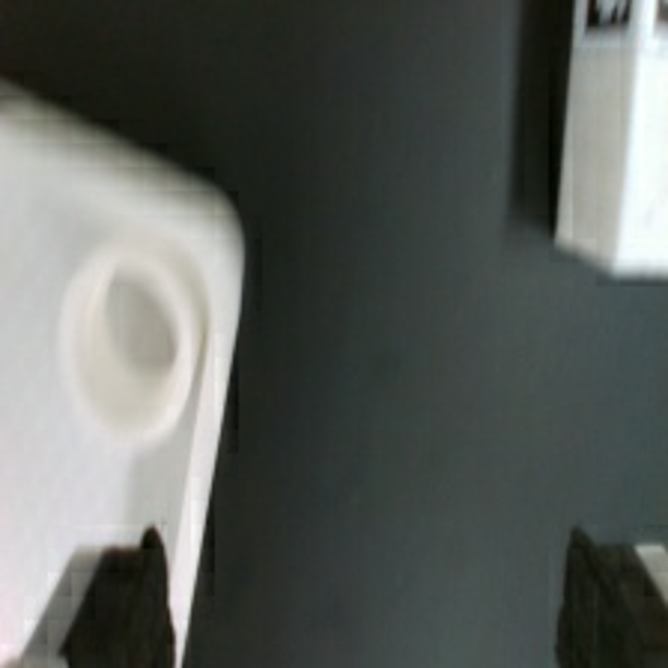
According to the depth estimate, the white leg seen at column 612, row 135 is 143 millimeters from the camera.
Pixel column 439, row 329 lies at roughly 167 millimeters from the camera.
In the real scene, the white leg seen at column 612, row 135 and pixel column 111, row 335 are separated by 159 millimeters, point to point.
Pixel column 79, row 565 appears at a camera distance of 77 millimeters.
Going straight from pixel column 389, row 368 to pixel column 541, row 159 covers 66 millimeters.
